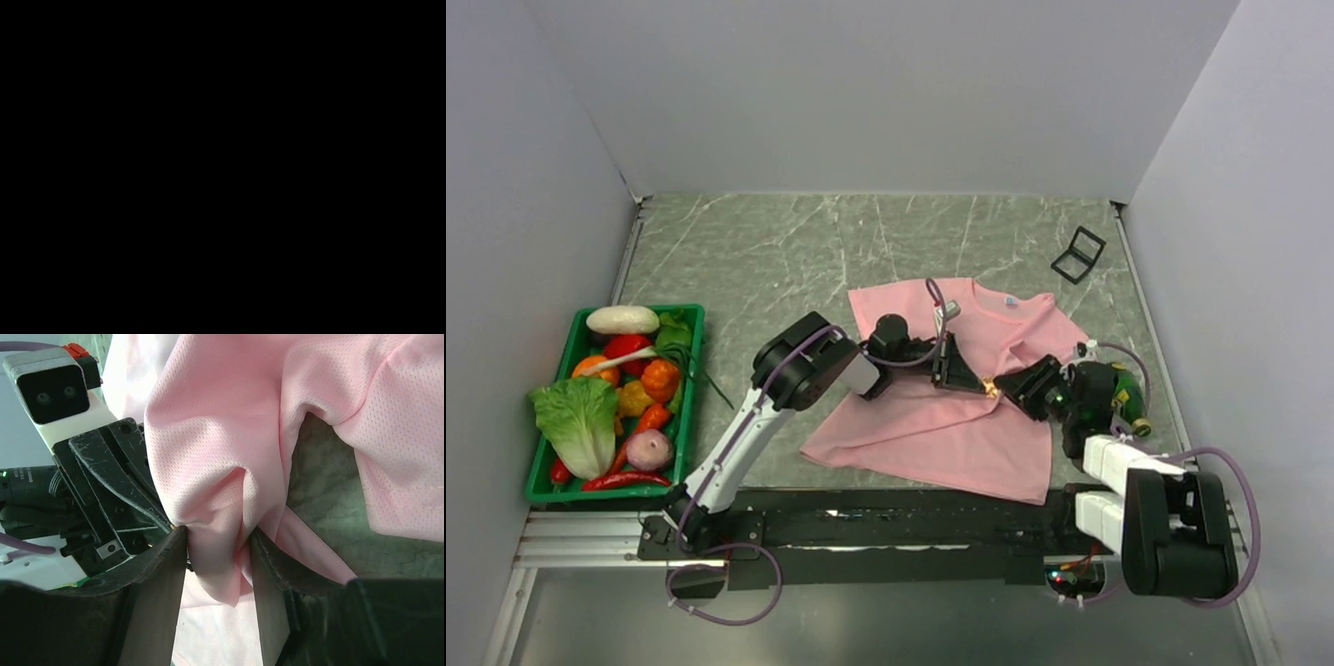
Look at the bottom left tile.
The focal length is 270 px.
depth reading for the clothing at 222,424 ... 4.5 in.
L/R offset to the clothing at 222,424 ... 0.1 in to the right.
